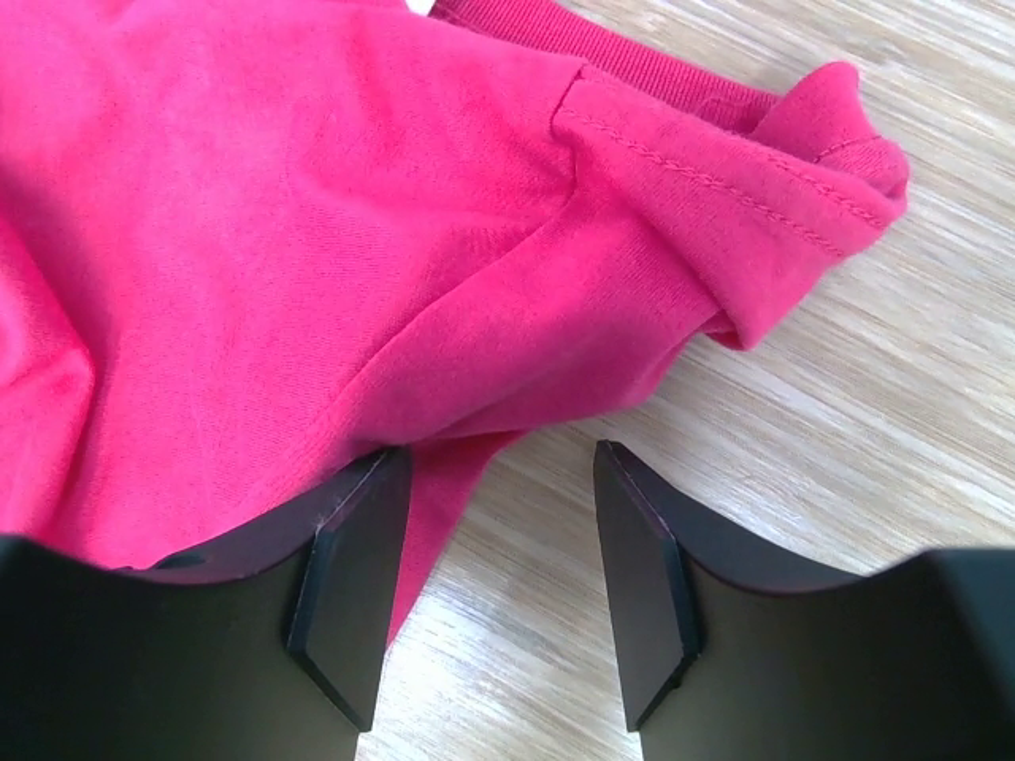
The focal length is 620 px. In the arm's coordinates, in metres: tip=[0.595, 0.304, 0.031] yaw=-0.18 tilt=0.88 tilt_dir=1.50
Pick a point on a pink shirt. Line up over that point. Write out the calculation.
Pink shirt: at (311, 233)
Where the gripper would land: (500, 452)
Gap right in the image ≈ -0.044 m
Gap up in the image ≈ 0.052 m
Image right, in the arm's axes = (cos(yaw), sin(yaw)) = (cos(-0.18), sin(-0.18)) = (0.984, -0.179)
Image up, in the arm's axes = (-sin(yaw), cos(yaw)) = (0.179, 0.984)
Move = gap right × image right + gap up × image up = -0.044 × (0.984, -0.179) + 0.052 × (0.179, 0.984) = (-0.034, 0.059) m
Target = tip + move = (0.595, 0.304) + (-0.034, 0.059) = (0.561, 0.363) m
Distance to move = √((-0.034)² + 0.059²) = 0.068 m
Lined up before the move (within 0.02 m)? 0.068 ≥ 0.02, so no
